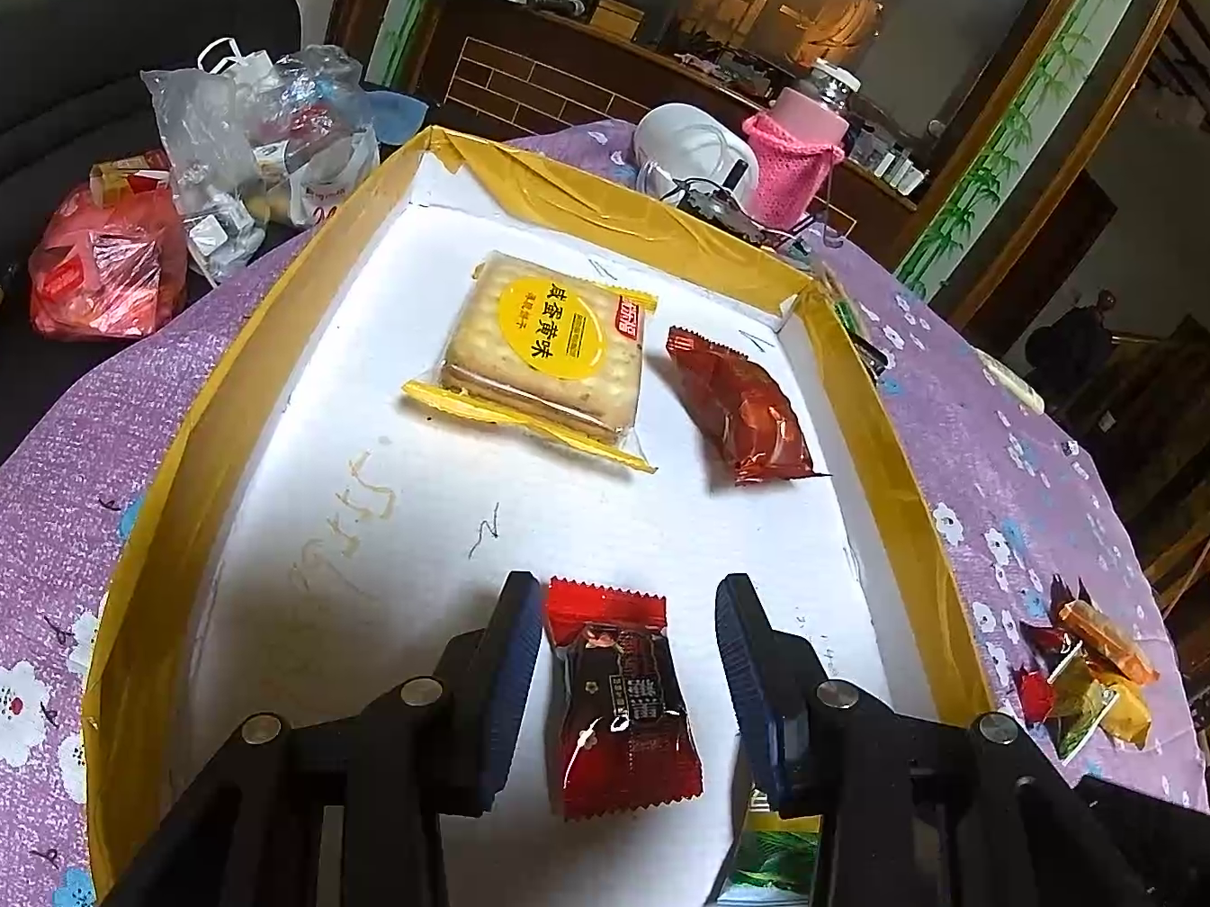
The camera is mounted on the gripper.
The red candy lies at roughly 12.0 centimeters from the camera.
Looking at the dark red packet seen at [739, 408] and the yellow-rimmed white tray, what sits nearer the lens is the yellow-rimmed white tray.
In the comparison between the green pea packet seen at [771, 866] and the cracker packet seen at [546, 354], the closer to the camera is the green pea packet.
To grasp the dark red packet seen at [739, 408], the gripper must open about 3.6 centimeters.
